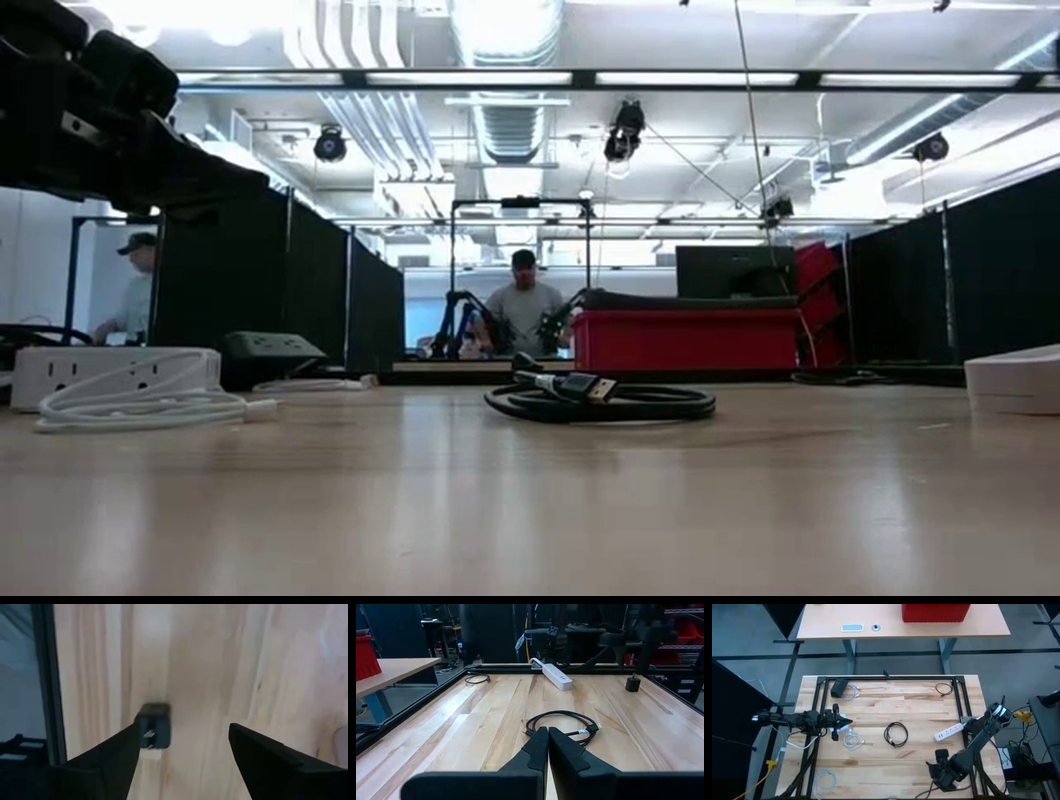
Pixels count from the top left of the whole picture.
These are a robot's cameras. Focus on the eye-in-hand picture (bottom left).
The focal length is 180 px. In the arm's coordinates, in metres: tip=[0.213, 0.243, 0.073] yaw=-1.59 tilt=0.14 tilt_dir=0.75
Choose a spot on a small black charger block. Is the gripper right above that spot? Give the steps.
Small black charger block: at (154, 733)
Where the gripper would land: (190, 700)
Error right in the image ≈ -0.030 m
Error up in the image ≈ -0.020 m
Image right, in the arm's axes = (cos(yaw), sin(yaw)) = (cos(-1.59), sin(-1.59)) = (-0.019, -1.000)
Image up, in the arm's axes = (-sin(yaw), cos(yaw)) = (1.000, -0.019)
Move = error right * image right + error up * image up = -0.030 * (-0.019, -1.000) + (-0.020) * (1.000, -0.019) = (-0.019, 0.030) m
Target = tip + move = (0.213, 0.243) + (-0.019, 0.030) = (0.194, 0.273) m
Length of the move = sqrt((-0.019)^2 + 0.030^2) = 0.036 m
Lined up (within 0.02 m)? 0.036 >= 0.02, so no
